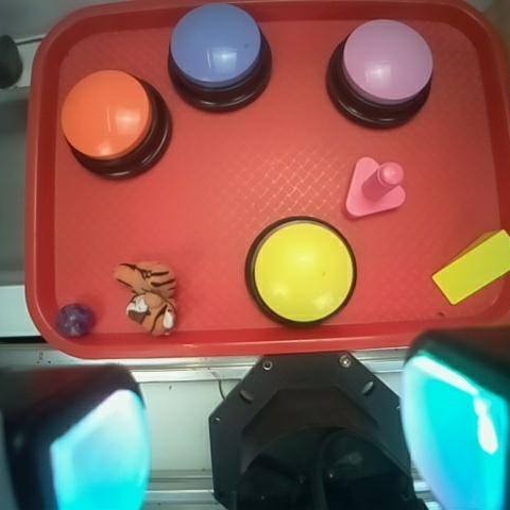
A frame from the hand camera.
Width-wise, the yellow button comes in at 8.0 cm.
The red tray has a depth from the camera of 28.6 cm.
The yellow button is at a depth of 24.7 cm.
